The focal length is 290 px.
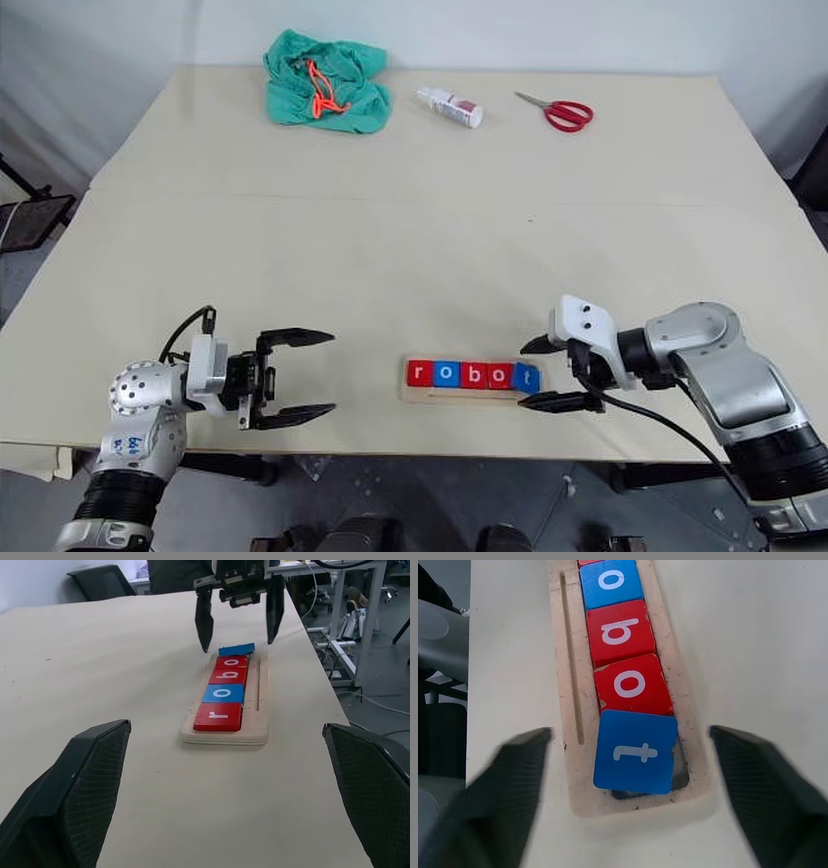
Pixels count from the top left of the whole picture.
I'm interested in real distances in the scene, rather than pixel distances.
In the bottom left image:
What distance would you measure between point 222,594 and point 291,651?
0.099 m

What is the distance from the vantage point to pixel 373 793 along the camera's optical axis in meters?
0.073

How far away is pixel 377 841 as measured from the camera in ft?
0.234

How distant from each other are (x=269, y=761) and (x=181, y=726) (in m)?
0.076

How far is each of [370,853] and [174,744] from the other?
5.72 inches

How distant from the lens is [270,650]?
1.046ft

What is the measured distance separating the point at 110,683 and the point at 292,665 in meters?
0.190

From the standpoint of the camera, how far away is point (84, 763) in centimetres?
6.6

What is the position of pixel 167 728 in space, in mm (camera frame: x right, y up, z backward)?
(-29, -11, -222)

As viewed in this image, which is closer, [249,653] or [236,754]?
[236,754]

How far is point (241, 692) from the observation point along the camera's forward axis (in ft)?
0.757

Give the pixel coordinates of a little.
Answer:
[237,649]

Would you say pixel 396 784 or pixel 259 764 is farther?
pixel 259 764

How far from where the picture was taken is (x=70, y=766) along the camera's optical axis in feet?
0.214

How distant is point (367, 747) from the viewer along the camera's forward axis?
0.075 meters

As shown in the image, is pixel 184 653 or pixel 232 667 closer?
pixel 232 667

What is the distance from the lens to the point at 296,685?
0.254 m

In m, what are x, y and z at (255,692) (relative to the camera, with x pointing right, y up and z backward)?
(0.041, 0.018, -0.236)
